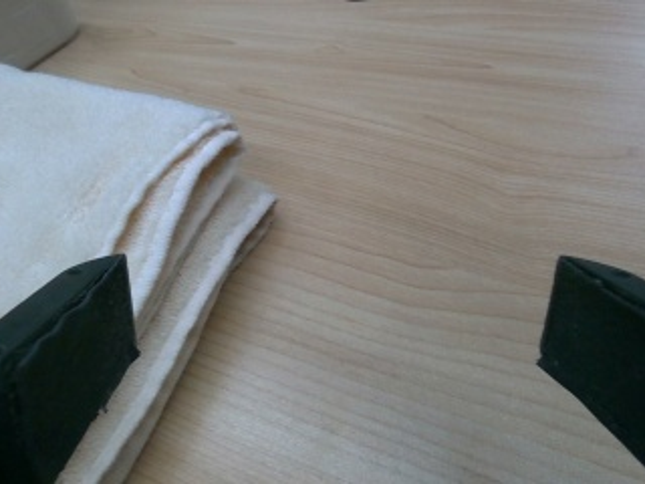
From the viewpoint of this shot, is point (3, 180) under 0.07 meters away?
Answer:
no
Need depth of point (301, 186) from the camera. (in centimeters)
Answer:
21 centimeters
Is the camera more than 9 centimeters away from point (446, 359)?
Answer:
yes
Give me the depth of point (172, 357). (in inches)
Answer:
5 inches
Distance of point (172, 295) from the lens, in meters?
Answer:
0.15 meters
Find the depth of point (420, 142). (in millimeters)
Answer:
225 millimeters
